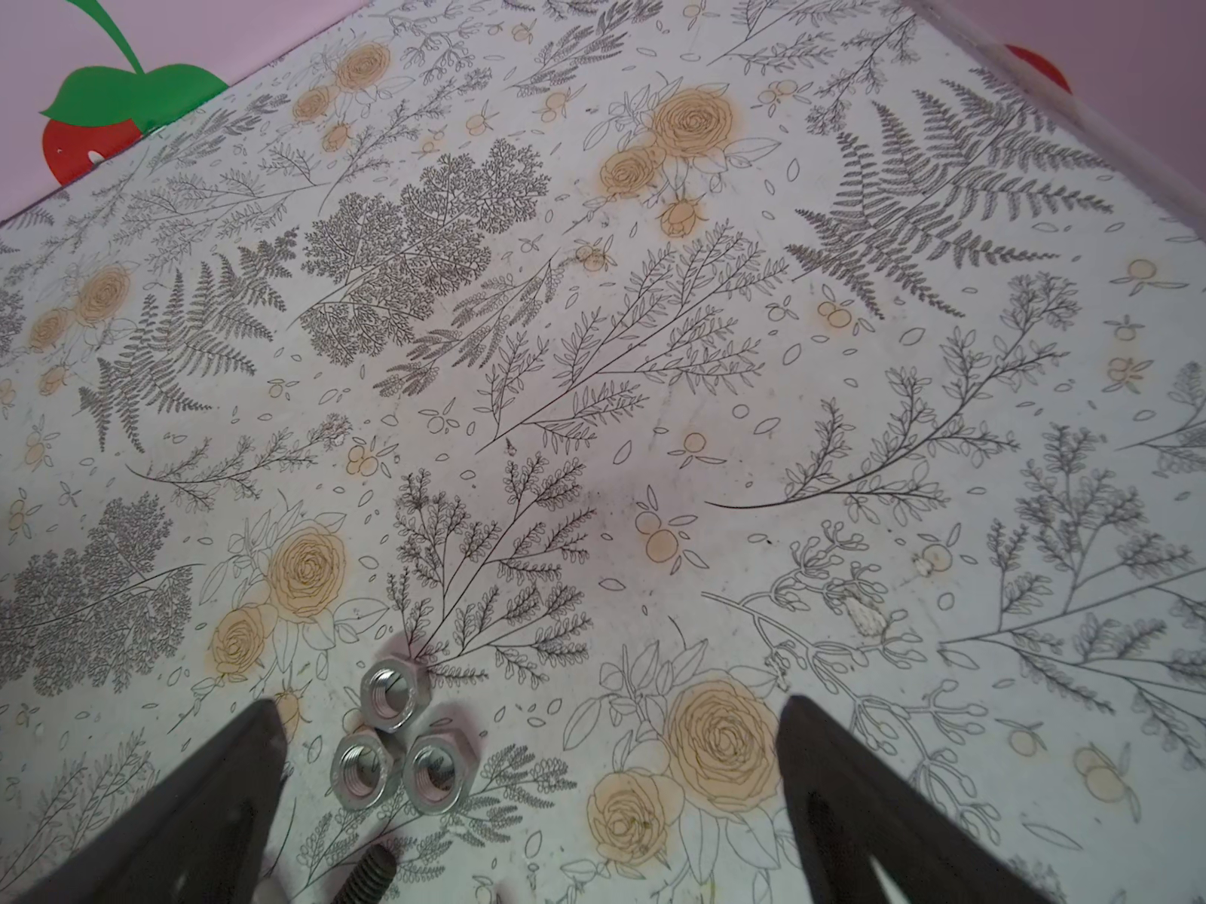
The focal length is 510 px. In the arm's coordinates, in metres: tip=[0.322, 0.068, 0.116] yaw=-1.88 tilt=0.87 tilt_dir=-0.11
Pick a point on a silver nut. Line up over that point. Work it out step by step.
Silver nut: at (396, 679)
Going straight down, the gripper lands at: (597, 699)
Error right in the image: about -0.079 m
Error up in the image: about 0.005 m
Image right, in the arm's axes = (cos(yaw), sin(yaw)) = (cos(-1.88), sin(-1.88)) = (-0.304, -0.953)
Image up, in the arm's axes = (-sin(yaw), cos(yaw)) = (0.953, -0.304)
Move = error right * image right + error up * image up = -0.079 * (-0.304, -0.953) + 0.005 * (0.953, -0.304) = (0.029, 0.074) m
Target = tip + move = (0.322, 0.068) + (0.029, 0.074) = (0.351, 0.142) m
Length of the move = sqrt(0.029^2 + 0.074^2) = 0.079 m
Lined up to begin with (within 0.02 m)? 0.079 >= 0.02, so no
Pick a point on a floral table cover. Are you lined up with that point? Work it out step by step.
Floral table cover: at (627, 355)
Going straight down, the gripper lands at: (597, 699)
Error right in the image: about 0.019 m
Error up in the image: about 0.133 m
Image right, in the arm's axes = (cos(yaw), sin(yaw)) = (cos(-1.88), sin(-1.88)) = (-0.304, -0.953)
Image up, in the arm's axes = (-sin(yaw), cos(yaw)) = (0.953, -0.304)
Move = error right * image right + error up * image up = 0.019 * (-0.304, -0.953) + 0.133 * (0.953, -0.304) = (0.121, -0.059) m
Target = tip + move = (0.322, 0.068) + (0.121, -0.059) = (0.443, 0.009) m
Length of the move = sqrt(0.121^2 + (-0.059)^2) = 0.135 m
Lined up (within 0.02 m)? 0.135 >= 0.02, so no
